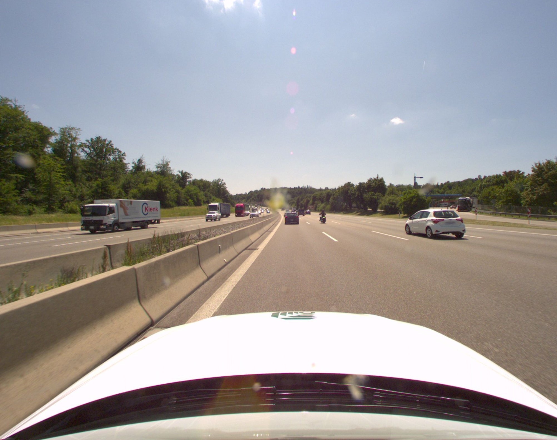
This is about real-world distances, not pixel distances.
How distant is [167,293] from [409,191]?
5644 centimetres

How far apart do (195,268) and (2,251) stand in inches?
523

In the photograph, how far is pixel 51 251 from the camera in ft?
40.6

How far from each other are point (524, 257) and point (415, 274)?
4.48 metres

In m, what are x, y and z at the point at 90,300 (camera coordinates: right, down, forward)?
(-1.96, 0.83, 2.94)

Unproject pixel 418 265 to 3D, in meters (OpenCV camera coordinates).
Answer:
(3.75, 1.20, 7.09)

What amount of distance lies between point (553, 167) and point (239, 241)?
175ft

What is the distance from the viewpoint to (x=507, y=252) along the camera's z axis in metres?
8.56

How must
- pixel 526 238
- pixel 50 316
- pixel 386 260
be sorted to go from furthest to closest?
pixel 526 238, pixel 386 260, pixel 50 316

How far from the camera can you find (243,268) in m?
7.51

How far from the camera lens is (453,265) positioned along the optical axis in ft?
22.9

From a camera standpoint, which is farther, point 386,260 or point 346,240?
point 346,240

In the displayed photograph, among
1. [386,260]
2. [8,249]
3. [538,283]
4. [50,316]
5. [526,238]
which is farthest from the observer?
[8,249]

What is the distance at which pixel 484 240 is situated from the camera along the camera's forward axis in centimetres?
1201

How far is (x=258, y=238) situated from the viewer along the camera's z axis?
15126 mm

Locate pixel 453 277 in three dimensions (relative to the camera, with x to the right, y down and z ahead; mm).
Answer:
(3859, 1251, 5819)

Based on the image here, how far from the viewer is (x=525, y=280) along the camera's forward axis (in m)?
5.34

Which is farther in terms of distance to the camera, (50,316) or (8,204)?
(8,204)

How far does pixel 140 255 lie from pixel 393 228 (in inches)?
757

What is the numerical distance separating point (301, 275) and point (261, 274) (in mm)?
982

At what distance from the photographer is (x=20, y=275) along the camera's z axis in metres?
4.30

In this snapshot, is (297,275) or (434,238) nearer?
(297,275)

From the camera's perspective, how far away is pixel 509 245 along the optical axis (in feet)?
33.2
